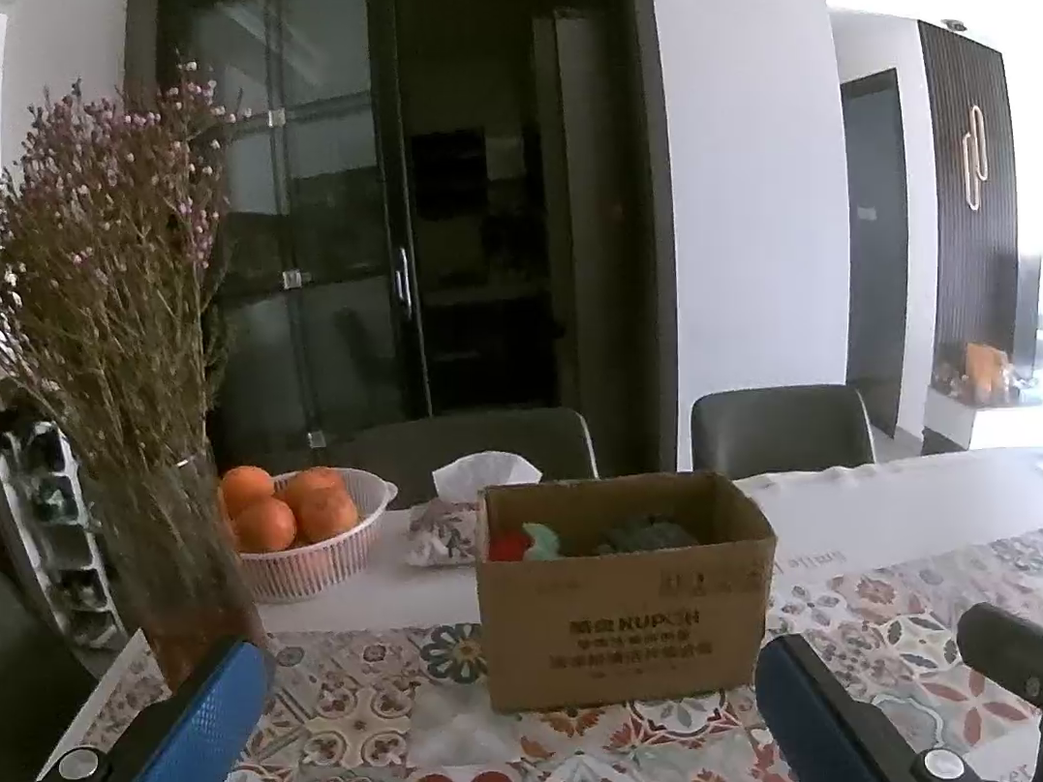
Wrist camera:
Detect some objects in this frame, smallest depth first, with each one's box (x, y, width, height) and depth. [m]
glass vase: [92, 454, 172, 235], 0.431 m
brown cardboard box: [476, 473, 300, 238], 0.451 m
orange fruit: [234, 497, 63, 57], 0.635 m
white plastic basket: [239, 467, 159, 136], 0.657 m
orange fruit: [294, 487, 65, 56], 0.662 m
orange fruit: [278, 467, 67, 44], 0.708 m
orange fruit: [220, 466, 55, 53], 0.742 m
black chair: [329, 407, 269, 100], 0.903 m
black chair: [690, 384, 186, 95], 0.947 m

